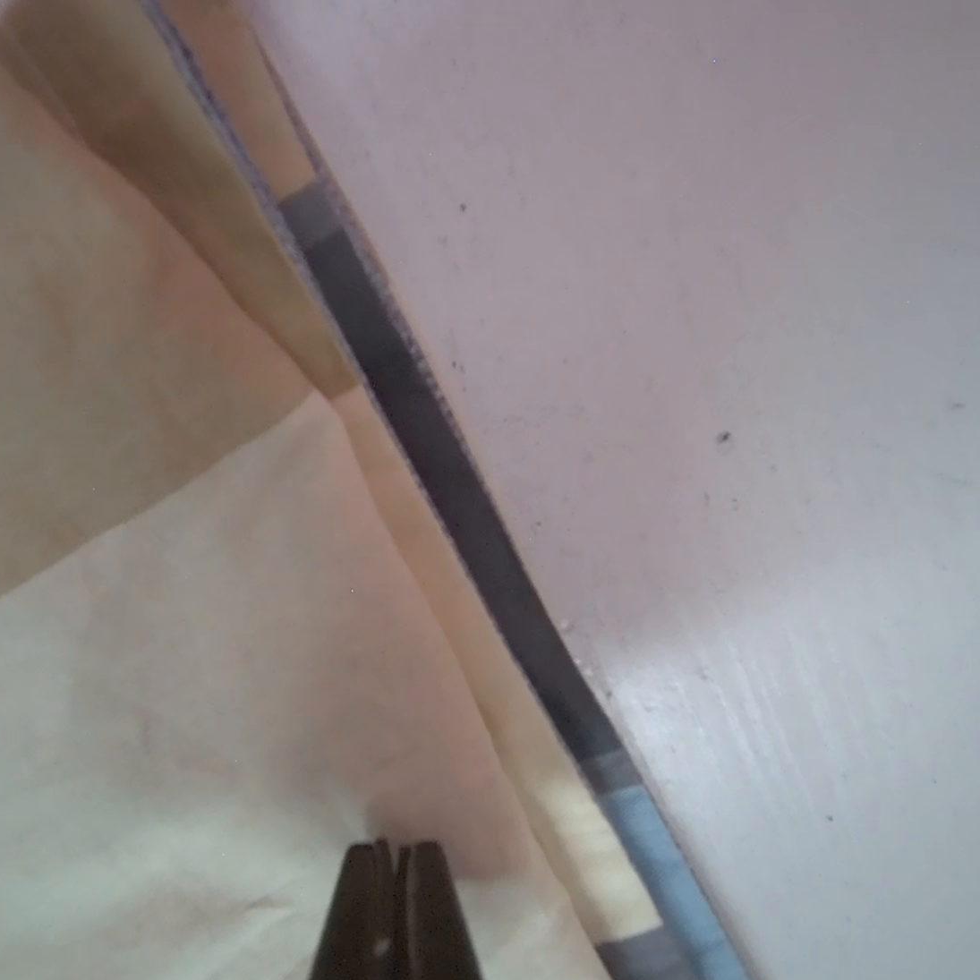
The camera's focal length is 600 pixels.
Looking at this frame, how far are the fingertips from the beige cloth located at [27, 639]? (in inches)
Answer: 3.0in
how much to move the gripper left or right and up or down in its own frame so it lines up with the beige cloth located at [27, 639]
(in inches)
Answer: 2.7in left, 1.0in up
